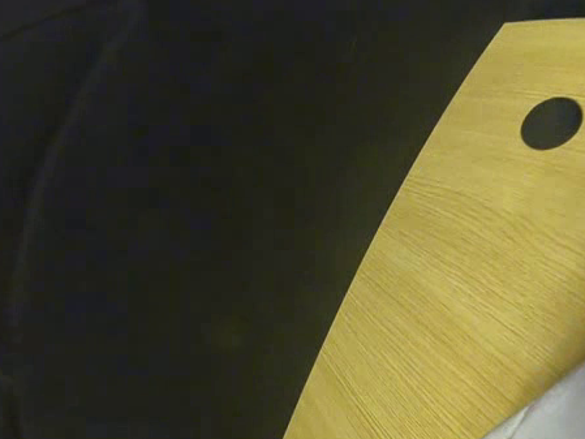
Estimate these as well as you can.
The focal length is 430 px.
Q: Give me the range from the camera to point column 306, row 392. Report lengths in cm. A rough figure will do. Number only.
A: 43
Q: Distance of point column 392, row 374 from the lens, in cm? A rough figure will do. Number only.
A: 31
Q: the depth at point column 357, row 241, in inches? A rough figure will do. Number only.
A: 16
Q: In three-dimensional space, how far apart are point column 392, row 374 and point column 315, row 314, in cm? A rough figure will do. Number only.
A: 12
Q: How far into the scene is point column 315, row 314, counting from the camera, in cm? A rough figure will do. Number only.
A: 42
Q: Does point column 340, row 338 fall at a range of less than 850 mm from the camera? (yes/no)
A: yes
